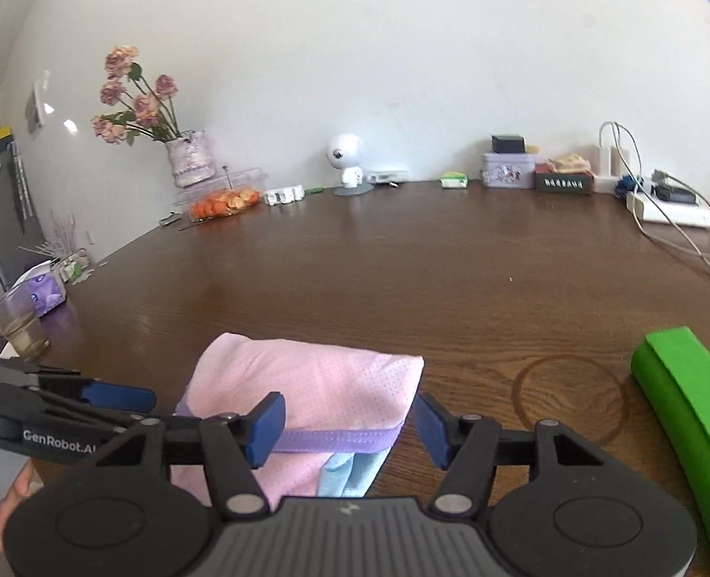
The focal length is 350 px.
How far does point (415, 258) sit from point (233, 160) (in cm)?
77.1

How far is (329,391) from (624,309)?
0.253 m

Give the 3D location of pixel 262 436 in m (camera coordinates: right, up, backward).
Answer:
(-0.028, -0.045, -0.099)

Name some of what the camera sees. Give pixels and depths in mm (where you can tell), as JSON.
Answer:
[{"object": "green box", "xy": [684, 400]}, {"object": "flower vase", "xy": [190, 162], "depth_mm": 879}, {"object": "glass", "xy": [18, 329]}, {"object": "power strip", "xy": [670, 209]}, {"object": "clear fruit box", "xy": [221, 200]}]

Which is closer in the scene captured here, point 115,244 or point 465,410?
point 465,410

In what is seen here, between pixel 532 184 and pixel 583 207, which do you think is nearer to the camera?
pixel 583 207

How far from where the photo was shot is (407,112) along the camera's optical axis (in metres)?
0.686

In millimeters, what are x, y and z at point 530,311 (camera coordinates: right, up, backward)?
(142, -17, -263)

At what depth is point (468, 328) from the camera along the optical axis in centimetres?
26.0

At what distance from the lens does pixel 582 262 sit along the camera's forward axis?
31.6cm

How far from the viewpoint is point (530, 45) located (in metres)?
0.502

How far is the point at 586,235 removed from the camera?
37.2 centimetres

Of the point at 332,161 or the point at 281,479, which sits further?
the point at 332,161

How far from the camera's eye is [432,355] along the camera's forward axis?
9.51 inches

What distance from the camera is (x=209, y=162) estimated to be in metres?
0.925

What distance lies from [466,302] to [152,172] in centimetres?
131.7

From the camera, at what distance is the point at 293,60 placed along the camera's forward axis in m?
0.721

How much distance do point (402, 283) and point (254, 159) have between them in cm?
74.2
